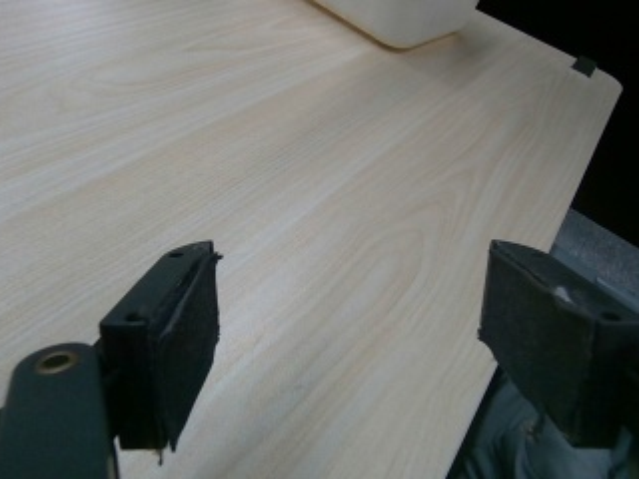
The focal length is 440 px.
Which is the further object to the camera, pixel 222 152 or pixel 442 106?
pixel 442 106

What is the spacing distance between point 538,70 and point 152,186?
0.38 metres

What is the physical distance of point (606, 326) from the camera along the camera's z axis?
0.07m

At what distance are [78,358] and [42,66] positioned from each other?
0.820 feet

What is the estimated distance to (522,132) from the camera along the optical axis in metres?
0.32

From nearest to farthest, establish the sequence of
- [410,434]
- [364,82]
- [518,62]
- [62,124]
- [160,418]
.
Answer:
1. [160,418]
2. [410,434]
3. [62,124]
4. [364,82]
5. [518,62]

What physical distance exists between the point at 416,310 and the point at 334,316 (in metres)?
0.04

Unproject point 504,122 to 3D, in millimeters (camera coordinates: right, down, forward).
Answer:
(140, -89, 328)

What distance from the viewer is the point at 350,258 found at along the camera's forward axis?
0.679 ft

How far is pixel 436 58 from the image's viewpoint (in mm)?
377

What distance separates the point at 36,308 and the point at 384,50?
0.32 m

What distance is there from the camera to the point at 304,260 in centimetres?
20.0

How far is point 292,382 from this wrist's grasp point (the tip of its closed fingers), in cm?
6.9

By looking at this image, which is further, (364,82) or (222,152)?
(364,82)

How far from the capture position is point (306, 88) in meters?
0.30

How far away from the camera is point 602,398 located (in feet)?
0.23

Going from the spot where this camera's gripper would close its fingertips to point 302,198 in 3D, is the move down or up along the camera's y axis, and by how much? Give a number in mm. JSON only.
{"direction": "up", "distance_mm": 29}

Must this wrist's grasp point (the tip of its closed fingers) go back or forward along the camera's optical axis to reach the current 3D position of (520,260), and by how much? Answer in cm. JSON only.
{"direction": "back", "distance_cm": 2.4}

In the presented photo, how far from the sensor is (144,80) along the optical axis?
26.1 centimetres

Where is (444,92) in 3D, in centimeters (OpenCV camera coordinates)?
(9.8, -11.5, 33.9)

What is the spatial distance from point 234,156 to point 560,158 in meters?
0.23

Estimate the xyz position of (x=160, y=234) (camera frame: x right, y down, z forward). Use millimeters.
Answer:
(-70, -2, 190)

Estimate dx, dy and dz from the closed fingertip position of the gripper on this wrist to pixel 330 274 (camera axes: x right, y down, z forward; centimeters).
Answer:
(-0.4, 0.8, 8.5)

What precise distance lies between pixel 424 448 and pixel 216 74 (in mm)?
247

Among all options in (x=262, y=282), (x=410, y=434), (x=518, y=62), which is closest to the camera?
(x=410, y=434)

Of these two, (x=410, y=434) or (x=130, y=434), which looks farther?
(x=410, y=434)

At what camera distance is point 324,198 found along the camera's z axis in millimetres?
230
